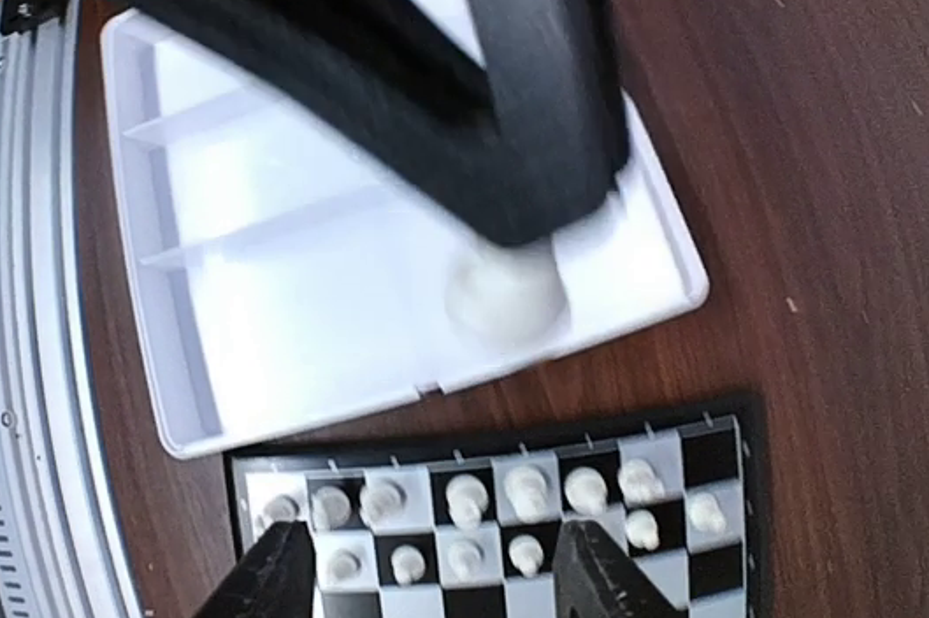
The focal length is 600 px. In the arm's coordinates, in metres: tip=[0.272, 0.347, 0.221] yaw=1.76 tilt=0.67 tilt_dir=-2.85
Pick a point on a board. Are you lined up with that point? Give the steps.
Board: pixel (492, 617)
Going straight down, the gripper lands at: (467, 447)
Error right in the picture ≈ 0.011 m
Error up in the picture ≈ -0.091 m
Picture right, in the arm's axes = (cos(yaw), sin(yaw)) = (cos(1.76), sin(1.76)) = (-0.188, 0.982)
Picture up, in the arm's axes = (-sin(yaw), cos(yaw)) = (-0.982, -0.188)
Move = error right × picture right + error up × picture up = 0.011 × (-0.188, 0.982) + (-0.091) × (-0.982, -0.188) = (0.087, 0.028) m
New position = tip + move = (0.272, 0.347) + (0.087, 0.028) = (0.359, 0.375) m
Length of the move = √(0.087² + 0.028²) = 0.091 m
Lined up (within 0.02 m)? 0.091 ≥ 0.02, so no
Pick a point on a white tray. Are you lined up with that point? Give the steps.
White tray: pixel (288, 265)
Going straight down, the gripper lands at: (467, 447)
Error right in the picture ≈ -0.095 m
Error up in the picture ≈ 0.096 m
Picture right, in the arm's axes = (cos(yaw), sin(yaw)) = (cos(1.76), sin(1.76)) = (-0.188, 0.982)
Picture up, in the arm's axes = (-sin(yaw), cos(yaw)) = (-0.982, -0.188)
Move = error right × picture right + error up × picture up = -0.095 × (-0.188, 0.982) + 0.096 × (-0.982, -0.188) = (-0.076, -0.111) m
New position = tip + move = (0.272, 0.347) + (-0.076, -0.111) = (0.196, 0.236) m
Length of the move = √((-0.076)² + (-0.111)²) = 0.135 m
Lined up (within 0.02 m)? 0.135 ≥ 0.02, so no
